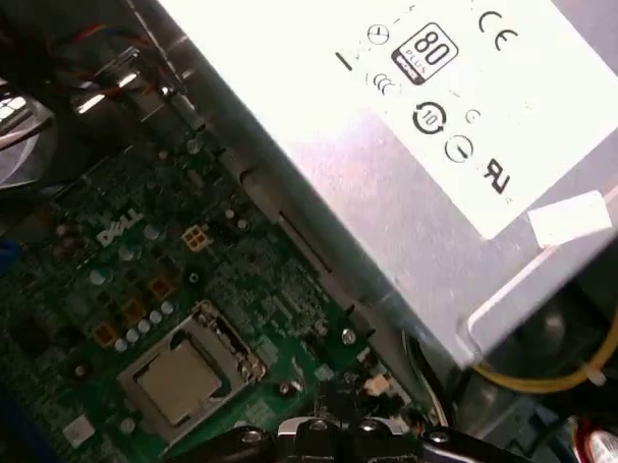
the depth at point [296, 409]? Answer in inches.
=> 8.3
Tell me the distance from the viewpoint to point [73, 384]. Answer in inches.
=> 8.2
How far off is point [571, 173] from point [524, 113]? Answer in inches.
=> 0.6
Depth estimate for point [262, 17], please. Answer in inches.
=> 3.1
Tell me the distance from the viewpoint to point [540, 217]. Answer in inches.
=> 3.1
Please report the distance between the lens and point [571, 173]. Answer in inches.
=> 3.1
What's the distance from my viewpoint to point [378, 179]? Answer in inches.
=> 3.0
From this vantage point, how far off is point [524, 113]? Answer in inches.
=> 3.1
